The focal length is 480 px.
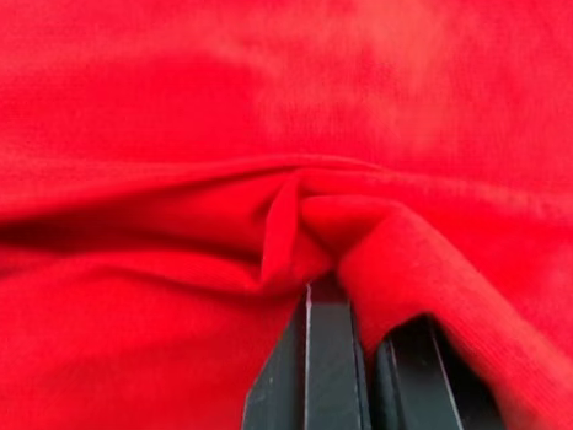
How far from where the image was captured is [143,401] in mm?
85

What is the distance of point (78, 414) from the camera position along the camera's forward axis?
84 mm

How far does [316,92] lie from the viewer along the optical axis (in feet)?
0.344

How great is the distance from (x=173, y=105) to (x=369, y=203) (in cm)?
4.9

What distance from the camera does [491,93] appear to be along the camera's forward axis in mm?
111

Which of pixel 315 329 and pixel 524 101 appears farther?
pixel 524 101

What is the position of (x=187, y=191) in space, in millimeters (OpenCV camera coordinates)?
(-18, -4, 92)

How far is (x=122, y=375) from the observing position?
8.6 cm

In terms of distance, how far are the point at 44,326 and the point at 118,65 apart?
0.057 metres

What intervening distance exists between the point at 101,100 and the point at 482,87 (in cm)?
8.6

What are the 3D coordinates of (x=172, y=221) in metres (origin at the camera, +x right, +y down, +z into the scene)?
(-0.021, 0.001, 0.092)

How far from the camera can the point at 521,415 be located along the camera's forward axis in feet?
0.194

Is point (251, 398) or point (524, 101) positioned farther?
point (524, 101)

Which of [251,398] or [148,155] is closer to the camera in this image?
[251,398]

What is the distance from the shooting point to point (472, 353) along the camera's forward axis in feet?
0.198

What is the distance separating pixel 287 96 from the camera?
104 mm

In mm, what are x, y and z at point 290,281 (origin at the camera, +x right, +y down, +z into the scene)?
(1, 12, 84)

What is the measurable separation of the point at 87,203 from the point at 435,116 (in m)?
0.074

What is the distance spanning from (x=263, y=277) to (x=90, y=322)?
0.108 feet

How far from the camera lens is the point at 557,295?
0.285ft

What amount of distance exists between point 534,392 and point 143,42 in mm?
105
